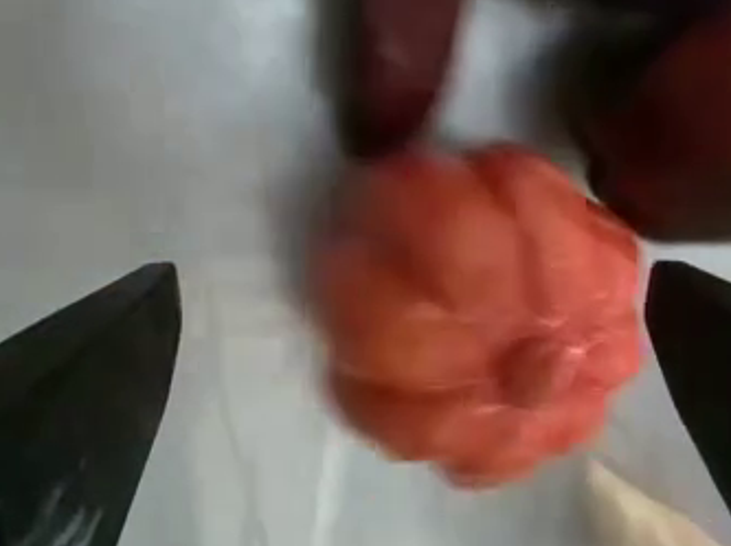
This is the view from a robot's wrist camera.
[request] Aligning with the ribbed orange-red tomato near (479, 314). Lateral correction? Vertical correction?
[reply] Right by 1.5 cm; down by 1.9 cm
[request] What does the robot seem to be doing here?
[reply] It seems to be picking up or setting down something round with its gripper.
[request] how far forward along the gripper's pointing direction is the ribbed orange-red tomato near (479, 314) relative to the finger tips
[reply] Approx. 2.6 cm
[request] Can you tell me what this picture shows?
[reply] A ribbed, rounded orange-red object sits on a pale surface between two dark gripper fingers, with dark red items above it and a pale pointed item near the bottom right.
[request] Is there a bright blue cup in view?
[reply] No, there is no bright blue cup in view.
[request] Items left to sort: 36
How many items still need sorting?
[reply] There are 36 items left to sort.
